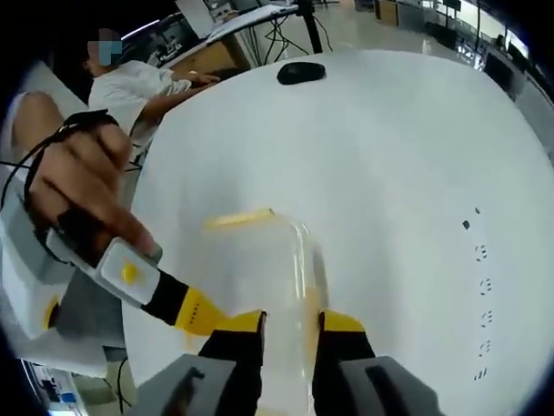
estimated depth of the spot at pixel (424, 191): 7.1 inches
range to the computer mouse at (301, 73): 12.4 inches
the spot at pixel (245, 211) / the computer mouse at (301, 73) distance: 11.8 inches
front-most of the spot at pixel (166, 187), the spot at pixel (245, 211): the spot at pixel (245, 211)
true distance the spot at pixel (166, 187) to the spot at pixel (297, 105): 11.1 inches
